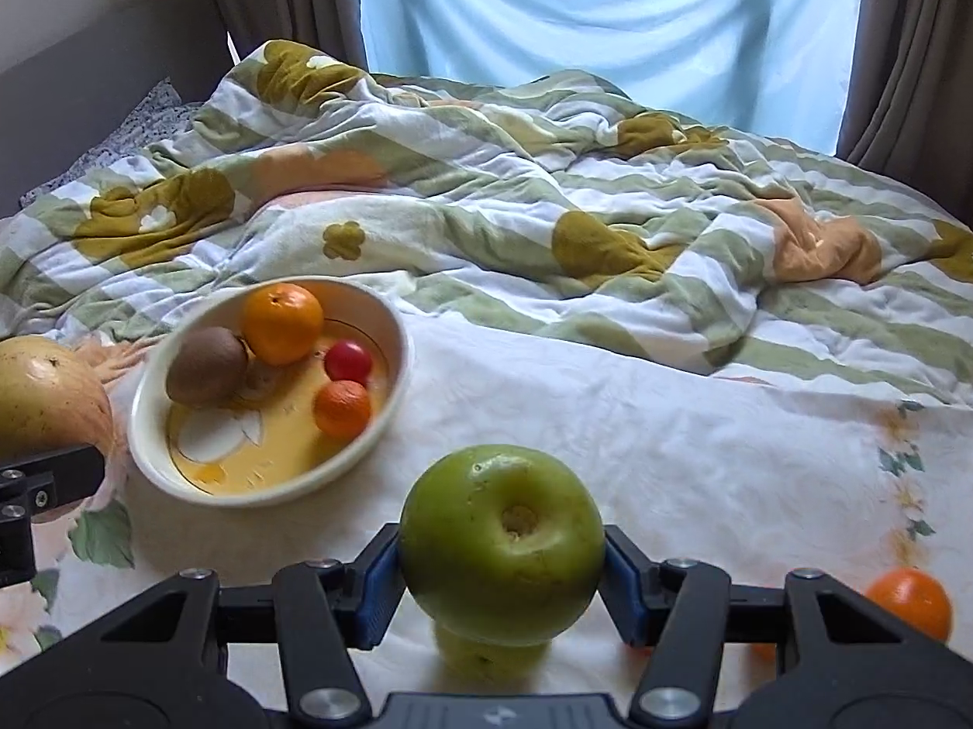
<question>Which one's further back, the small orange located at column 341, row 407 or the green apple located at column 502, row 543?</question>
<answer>small orange</answer>
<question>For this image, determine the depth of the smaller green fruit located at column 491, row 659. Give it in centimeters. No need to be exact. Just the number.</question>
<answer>22</answer>
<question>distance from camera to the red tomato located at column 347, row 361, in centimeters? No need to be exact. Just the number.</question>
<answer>35</answer>
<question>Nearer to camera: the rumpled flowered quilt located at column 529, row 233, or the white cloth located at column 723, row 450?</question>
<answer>white cloth</answer>
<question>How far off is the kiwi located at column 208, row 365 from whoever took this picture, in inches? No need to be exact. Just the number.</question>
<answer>13</answer>
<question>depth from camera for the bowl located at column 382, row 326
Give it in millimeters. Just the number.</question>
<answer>378</answer>
